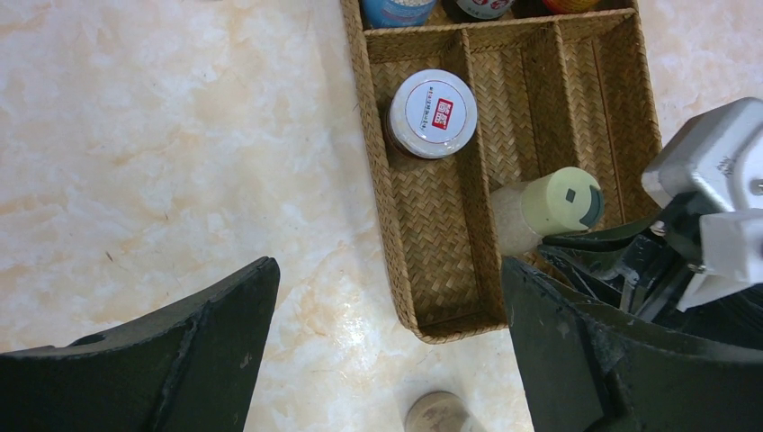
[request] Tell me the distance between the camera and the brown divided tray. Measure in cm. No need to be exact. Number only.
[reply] 35
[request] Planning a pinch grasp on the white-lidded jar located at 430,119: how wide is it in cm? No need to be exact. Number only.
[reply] 6
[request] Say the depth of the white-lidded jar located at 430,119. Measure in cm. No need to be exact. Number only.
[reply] 27
